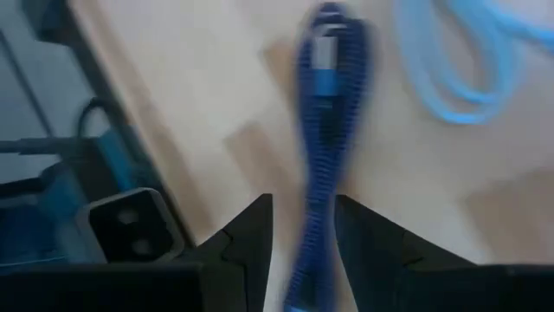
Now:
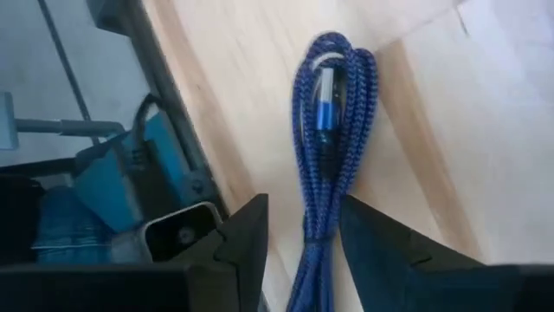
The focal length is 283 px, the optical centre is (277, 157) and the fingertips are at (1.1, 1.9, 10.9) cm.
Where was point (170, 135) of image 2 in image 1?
[115, 136]
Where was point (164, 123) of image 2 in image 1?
[110, 126]
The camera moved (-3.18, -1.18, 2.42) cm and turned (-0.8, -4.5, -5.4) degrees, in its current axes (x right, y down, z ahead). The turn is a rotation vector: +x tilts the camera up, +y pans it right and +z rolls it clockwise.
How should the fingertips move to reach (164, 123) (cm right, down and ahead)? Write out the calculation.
Match in image 1: (110, 126)
Lens distortion: too large to triangulate
Estimated depth ≈ 17.0 cm
Right of the camera = (x − centre x) × depth ÷ focal length = (164 − 277) × 17.0 ÷ 283 = -6.8 cm
Down from the camera = (y − centre y) × depth ÷ focal length = (123 − 157) × 17.0 ÷ 283 = -2.0 cm
Offset = (right, down, depth) − fingertips = (-6.8, -2.0, 17.0) − (1.1, 1.9, 10.9) = (-7.9, -3.9, 6.1) cm
Would closing now pinch that exact spot? no
